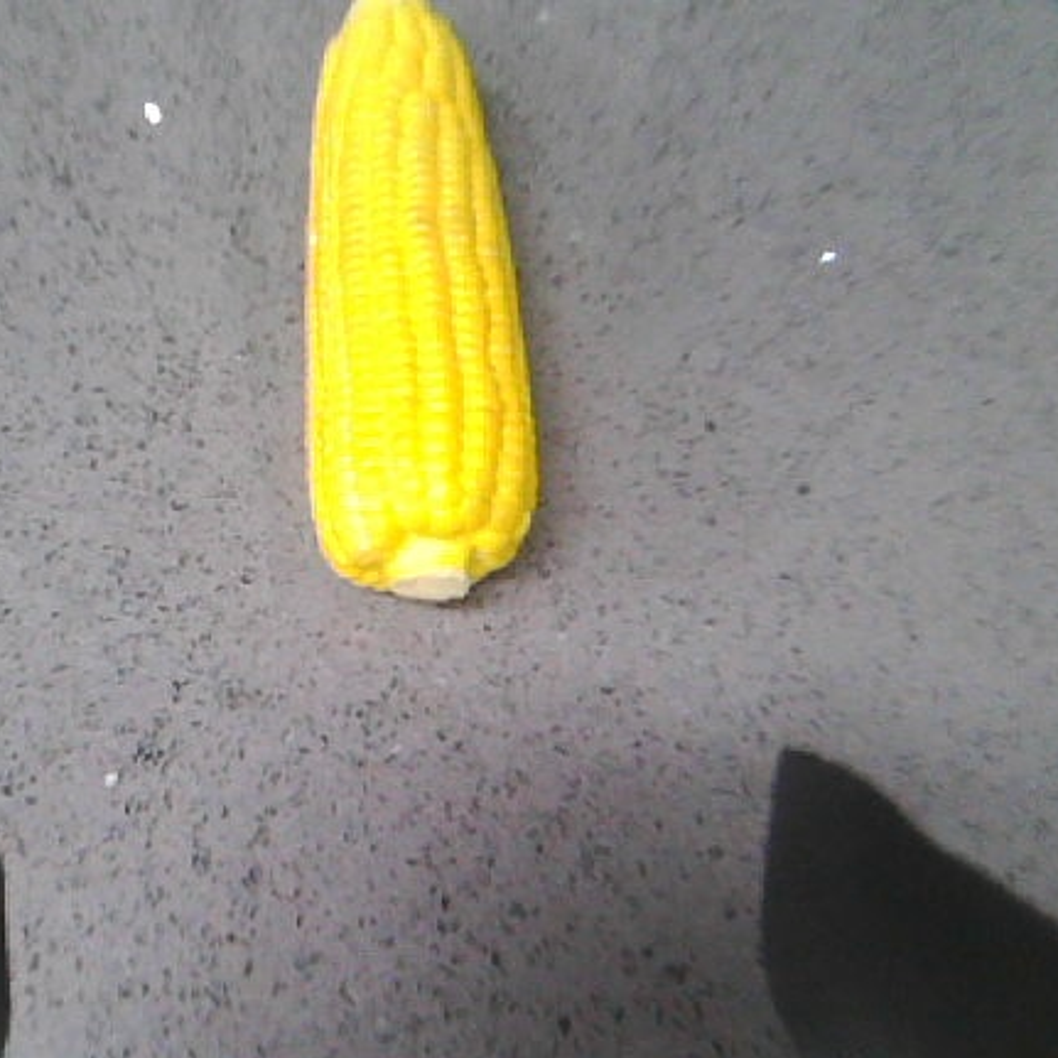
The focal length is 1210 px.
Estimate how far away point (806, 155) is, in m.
0.341
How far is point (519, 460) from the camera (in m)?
0.257
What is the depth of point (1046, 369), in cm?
31.5
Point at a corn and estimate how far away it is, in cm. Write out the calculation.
Pixel: (418, 386)
Edge pixels: (308, 300), (516, 300)
Size in pixels = 516 - 308 = 208 px
Actual size: about 4.8 cm
Depth = focal length * actual size / size in pixels = 1210 * 4.8 / 208 = 27.9 cm
